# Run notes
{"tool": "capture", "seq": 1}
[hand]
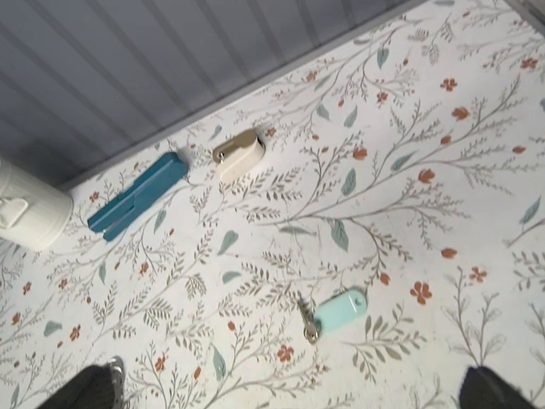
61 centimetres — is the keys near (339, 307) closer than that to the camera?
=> Yep
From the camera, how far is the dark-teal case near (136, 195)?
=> 48 centimetres
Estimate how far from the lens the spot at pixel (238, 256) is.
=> 40 centimetres
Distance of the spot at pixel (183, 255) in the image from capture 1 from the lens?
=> 43 centimetres
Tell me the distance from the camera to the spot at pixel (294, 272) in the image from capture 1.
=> 36 centimetres
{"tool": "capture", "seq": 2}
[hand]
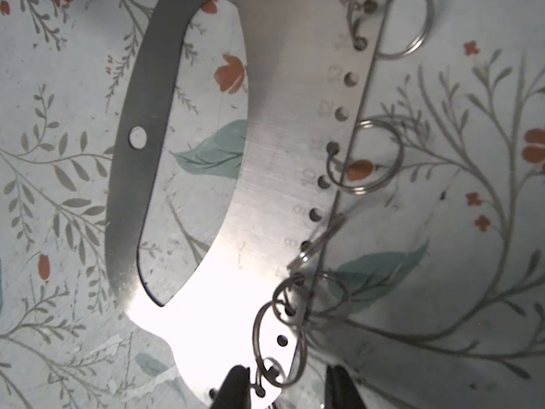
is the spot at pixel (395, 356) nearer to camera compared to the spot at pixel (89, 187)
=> Yep
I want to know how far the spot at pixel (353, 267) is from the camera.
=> 11 centimetres
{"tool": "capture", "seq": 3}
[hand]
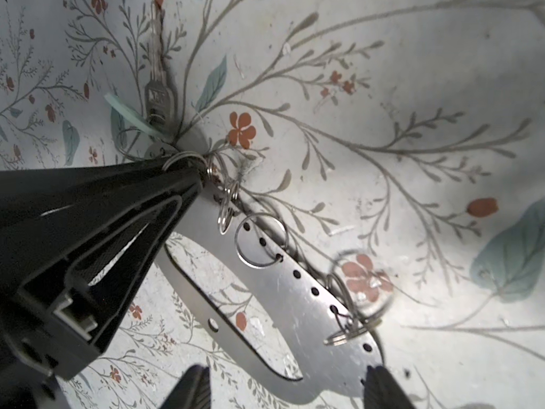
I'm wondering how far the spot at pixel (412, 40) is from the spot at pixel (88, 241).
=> 12 centimetres
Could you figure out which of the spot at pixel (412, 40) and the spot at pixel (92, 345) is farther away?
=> The spot at pixel (92, 345)
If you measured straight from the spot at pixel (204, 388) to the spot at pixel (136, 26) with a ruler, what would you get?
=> 15 centimetres
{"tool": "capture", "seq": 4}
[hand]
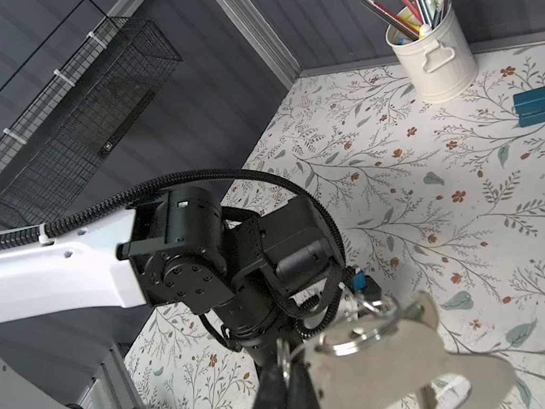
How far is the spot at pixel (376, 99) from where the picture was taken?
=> 64 centimetres
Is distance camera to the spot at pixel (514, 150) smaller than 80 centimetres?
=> Yep
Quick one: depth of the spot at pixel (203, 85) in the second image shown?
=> 12 centimetres
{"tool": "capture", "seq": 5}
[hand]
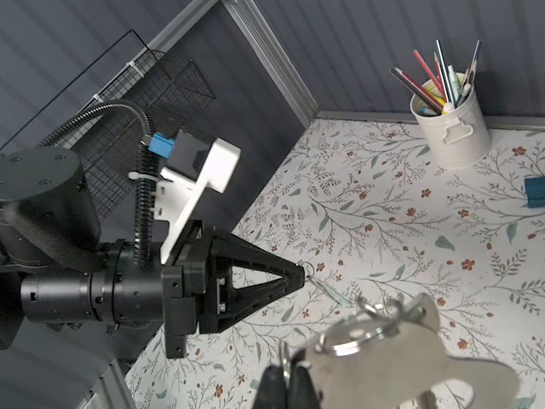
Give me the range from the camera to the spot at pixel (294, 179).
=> 83 centimetres
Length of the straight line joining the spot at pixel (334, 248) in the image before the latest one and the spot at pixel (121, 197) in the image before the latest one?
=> 18 centimetres
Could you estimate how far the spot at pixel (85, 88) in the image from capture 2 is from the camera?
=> 14 centimetres
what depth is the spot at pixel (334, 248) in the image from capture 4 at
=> 31 centimetres
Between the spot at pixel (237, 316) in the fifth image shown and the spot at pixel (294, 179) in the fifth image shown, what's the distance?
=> 56 centimetres
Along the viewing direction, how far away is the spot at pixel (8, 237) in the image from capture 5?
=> 23 centimetres
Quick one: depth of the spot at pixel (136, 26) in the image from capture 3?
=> 17 centimetres
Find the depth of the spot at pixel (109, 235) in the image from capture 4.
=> 27 centimetres
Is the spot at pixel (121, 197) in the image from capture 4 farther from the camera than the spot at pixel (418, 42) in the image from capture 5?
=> Nope
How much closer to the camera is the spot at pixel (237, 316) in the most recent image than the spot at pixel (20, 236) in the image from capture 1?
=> 23 centimetres
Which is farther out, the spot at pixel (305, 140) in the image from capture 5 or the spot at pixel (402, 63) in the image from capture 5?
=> The spot at pixel (305, 140) in the image from capture 5
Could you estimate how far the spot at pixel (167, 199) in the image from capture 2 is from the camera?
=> 13 centimetres
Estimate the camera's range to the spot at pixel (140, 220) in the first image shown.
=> 49 centimetres
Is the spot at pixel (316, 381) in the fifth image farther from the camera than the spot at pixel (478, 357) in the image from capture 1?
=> Nope
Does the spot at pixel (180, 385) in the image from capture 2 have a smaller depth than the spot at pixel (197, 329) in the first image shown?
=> Yep
